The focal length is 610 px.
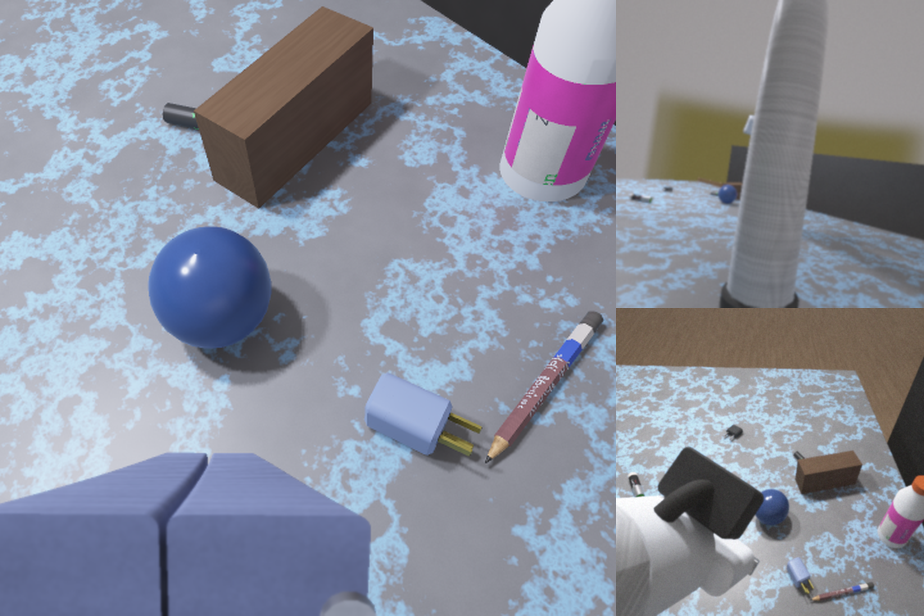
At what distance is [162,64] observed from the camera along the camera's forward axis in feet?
1.601

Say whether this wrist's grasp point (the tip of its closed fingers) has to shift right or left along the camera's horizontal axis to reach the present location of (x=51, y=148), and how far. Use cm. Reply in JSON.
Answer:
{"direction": "left", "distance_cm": 17.4}

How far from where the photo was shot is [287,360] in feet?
1.130

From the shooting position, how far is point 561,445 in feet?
1.018

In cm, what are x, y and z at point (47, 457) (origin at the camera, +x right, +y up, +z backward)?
(-14.1, -8.0, -32.3)

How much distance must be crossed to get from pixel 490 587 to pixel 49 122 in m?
0.430

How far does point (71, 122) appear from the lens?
460 mm

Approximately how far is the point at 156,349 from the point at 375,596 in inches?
6.94

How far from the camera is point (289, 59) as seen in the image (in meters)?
0.385

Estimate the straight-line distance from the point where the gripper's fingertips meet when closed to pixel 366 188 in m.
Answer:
0.328

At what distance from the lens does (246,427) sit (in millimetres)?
325

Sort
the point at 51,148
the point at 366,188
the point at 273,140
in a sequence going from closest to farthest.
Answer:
1. the point at 273,140
2. the point at 366,188
3. the point at 51,148

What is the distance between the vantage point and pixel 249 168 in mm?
372

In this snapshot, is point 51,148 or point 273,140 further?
point 51,148

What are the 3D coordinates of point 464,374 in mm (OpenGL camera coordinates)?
(84, -36, -333)

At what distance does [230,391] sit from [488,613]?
0.538ft

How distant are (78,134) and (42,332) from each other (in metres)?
0.171

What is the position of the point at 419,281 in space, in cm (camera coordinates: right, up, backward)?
(6.7, 1.6, -36.6)

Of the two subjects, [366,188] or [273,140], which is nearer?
[273,140]

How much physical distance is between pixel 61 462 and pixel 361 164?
0.867 ft

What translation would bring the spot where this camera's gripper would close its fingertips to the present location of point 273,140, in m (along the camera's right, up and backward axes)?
(-0.005, 0.130, -0.272)

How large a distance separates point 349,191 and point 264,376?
14.2 cm

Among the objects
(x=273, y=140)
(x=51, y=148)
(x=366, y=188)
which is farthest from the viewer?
(x=51, y=148)

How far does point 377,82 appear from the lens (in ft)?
1.507

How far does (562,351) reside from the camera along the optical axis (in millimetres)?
328

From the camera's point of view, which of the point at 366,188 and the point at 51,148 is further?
the point at 51,148
